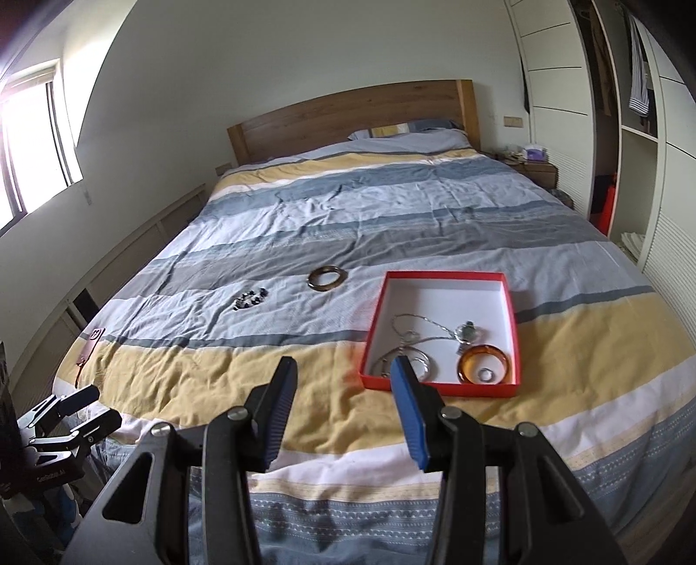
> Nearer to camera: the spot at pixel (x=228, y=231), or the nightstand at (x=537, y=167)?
the spot at pixel (x=228, y=231)
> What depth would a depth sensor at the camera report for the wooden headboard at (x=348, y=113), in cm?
approximately 156.3 cm
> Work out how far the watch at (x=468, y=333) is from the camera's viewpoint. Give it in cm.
approximately 35.4 cm
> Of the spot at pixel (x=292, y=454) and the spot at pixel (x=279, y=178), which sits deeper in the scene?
the spot at pixel (x=279, y=178)
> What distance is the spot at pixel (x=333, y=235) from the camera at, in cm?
approximately 71.9 cm
